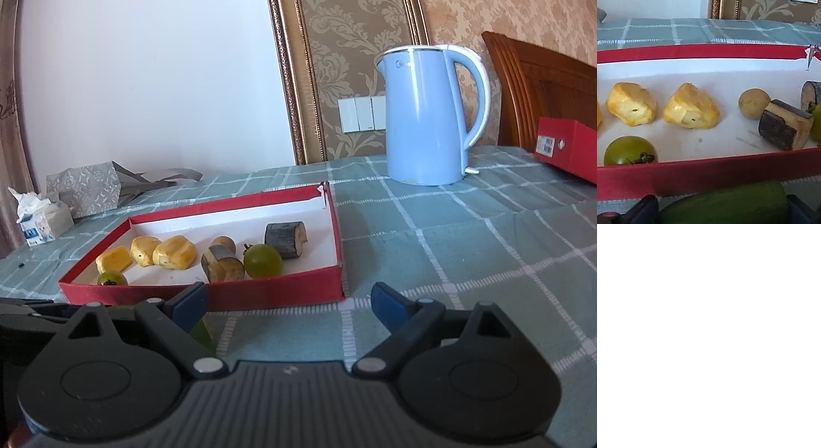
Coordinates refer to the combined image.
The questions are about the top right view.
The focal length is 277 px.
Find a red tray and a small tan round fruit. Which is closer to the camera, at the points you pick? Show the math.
Red tray: pixel (687, 180), depth ≈ 16.7 cm
Small tan round fruit: pixel (753, 99), depth ≈ 24.6 cm
Depths: 16.7 < 24.6
Closer: red tray
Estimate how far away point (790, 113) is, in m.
0.210
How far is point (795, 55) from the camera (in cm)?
35.2
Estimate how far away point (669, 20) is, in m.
0.552
